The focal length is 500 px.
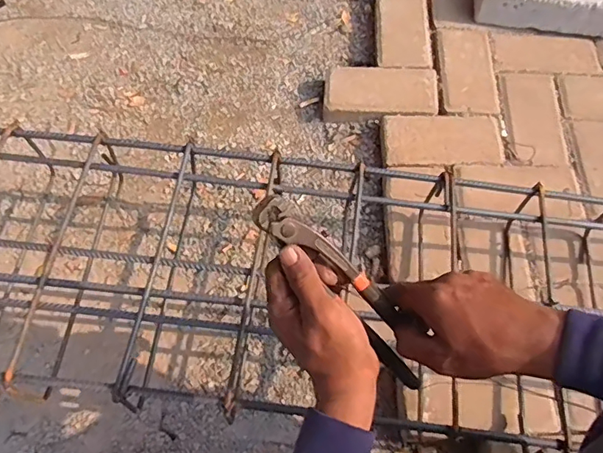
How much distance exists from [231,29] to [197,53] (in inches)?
3.82

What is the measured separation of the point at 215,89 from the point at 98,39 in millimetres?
297

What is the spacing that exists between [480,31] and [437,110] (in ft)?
0.726

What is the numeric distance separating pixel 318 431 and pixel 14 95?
95.6cm

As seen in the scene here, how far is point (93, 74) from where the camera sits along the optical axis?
1013 millimetres

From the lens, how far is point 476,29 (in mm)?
987

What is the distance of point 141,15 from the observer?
1082 millimetres

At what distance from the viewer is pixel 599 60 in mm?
969

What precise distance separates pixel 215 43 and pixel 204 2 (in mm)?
120

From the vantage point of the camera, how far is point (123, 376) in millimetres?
558

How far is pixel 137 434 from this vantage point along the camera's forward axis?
708 millimetres

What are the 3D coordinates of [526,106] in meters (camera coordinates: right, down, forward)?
(0.412, -0.219, 0.914)

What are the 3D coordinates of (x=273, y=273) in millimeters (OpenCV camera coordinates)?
(-22, 37, 394)

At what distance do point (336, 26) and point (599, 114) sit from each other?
54.2 centimetres

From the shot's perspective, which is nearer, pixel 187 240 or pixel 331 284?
pixel 331 284

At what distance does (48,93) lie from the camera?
99.9 centimetres

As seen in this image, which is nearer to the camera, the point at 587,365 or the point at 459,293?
the point at 587,365

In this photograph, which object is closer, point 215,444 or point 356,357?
point 356,357

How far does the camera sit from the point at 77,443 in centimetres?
70.5

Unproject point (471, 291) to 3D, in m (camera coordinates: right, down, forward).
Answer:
(0.131, 0.050, 0.384)

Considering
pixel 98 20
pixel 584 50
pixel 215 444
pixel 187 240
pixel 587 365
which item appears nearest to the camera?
pixel 587 365

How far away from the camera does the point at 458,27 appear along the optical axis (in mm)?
991

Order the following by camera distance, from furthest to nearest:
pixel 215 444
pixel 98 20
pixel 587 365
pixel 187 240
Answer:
pixel 98 20, pixel 187 240, pixel 215 444, pixel 587 365
